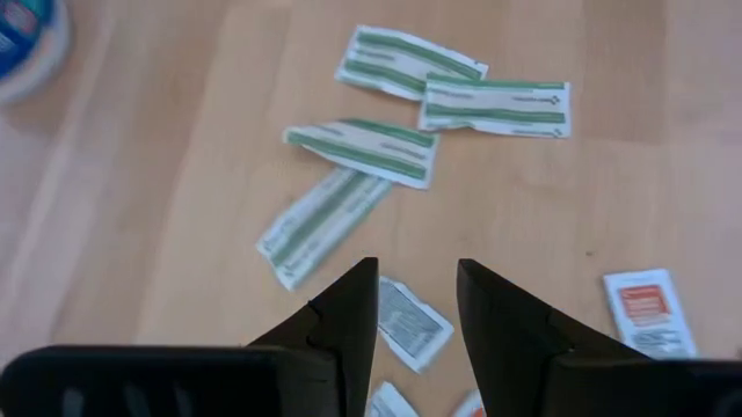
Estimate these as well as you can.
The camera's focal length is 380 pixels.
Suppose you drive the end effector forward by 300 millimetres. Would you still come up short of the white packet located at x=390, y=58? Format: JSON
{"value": false}
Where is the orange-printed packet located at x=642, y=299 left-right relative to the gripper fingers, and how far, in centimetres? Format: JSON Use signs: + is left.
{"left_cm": -12.6}
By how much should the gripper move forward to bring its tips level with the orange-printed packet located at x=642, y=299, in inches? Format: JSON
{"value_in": 2.6}
